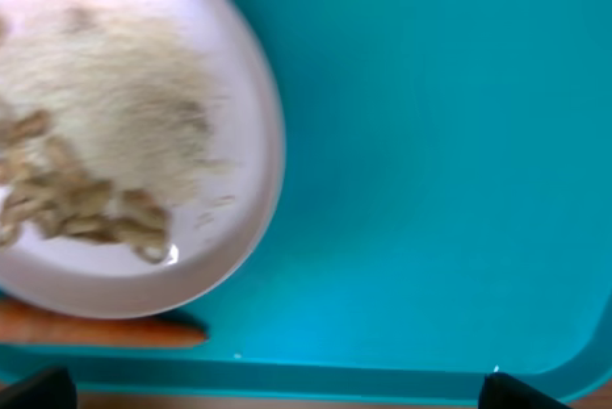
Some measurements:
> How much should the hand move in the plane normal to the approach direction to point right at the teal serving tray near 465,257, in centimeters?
10.8 centimeters to the right; 4.6 centimeters down
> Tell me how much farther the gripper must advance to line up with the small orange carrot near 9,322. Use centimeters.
11.5 centimeters
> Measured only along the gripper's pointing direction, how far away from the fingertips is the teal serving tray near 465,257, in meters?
0.145 meters
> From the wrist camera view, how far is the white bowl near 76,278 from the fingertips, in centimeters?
18.1 centimeters
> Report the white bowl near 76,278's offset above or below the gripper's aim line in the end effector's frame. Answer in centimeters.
5.3 centimeters down
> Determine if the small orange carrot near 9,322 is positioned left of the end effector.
yes
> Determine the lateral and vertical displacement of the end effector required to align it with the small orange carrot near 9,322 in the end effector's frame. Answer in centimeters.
14.6 centimeters to the left; 7.1 centimeters down
